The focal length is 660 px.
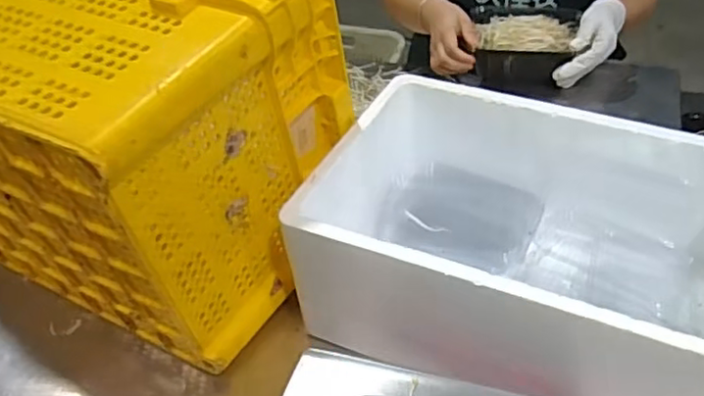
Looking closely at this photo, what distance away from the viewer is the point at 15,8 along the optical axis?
735 mm

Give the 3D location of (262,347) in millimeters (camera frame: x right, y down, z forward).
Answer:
(-110, 188, 830)

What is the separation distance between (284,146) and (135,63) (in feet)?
0.640

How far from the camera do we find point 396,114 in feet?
2.810

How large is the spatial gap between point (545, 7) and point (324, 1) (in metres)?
0.529

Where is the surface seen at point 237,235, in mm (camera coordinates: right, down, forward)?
(-127, 43, 758)

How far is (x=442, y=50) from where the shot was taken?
3.212 ft

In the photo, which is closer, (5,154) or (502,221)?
(5,154)

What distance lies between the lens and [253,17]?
0.651 m

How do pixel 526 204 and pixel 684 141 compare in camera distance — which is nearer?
pixel 684 141

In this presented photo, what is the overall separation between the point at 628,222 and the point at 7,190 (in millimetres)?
720

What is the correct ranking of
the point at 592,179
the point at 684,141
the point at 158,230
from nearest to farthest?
the point at 158,230 < the point at 684,141 < the point at 592,179

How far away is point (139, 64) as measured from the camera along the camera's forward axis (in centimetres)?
62.9

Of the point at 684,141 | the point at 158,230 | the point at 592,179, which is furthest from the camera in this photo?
the point at 592,179

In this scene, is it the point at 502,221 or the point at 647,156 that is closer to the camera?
the point at 647,156

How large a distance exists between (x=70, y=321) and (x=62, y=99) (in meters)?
0.400

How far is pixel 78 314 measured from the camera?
899mm

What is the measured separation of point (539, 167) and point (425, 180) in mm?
156

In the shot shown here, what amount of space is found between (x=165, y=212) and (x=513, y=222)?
447mm

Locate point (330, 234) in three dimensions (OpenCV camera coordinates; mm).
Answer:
(-20, 38, 670)

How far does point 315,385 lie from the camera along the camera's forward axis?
0.648 meters

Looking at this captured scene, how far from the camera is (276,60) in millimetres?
706

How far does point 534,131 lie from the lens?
825 mm
